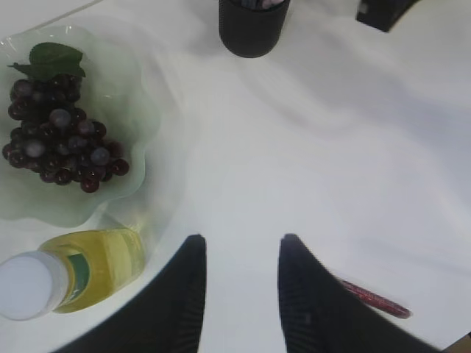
Can you tell me how I should move the hand, sideways, vertically and forward or back, to get to the bottle?
Travel 113 millimetres to the left, 86 millimetres down and 107 millimetres forward.
Can you tell me how I should move the hand, sideways, vertically and forward or back, to get to the pen holder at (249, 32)?
Travel 10 millimetres to the right, 64 millimetres up and 336 millimetres forward.
which way to nudge the arm for the grape at (100, 156), left or right
It's left for the grape at (100, 156).
Question for the scene: gripper goes 190 millimetres ahead in its facing direction — is the grape at (100, 156) still beyond it?
Yes.
